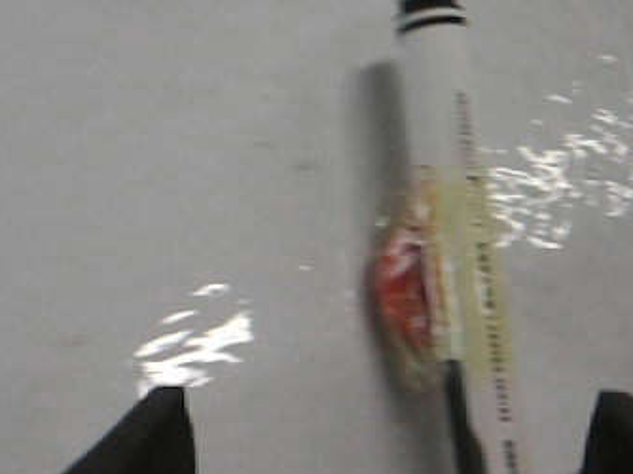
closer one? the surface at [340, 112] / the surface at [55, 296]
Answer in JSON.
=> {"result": "surface at [55, 296]"}
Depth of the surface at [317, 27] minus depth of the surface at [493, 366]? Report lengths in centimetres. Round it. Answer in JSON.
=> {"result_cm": 3}
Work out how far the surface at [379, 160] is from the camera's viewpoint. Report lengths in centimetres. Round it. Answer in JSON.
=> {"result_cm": 22}
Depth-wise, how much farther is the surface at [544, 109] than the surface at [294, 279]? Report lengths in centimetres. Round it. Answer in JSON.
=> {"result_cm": 3}
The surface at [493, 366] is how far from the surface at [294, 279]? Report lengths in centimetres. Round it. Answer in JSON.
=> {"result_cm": 5}
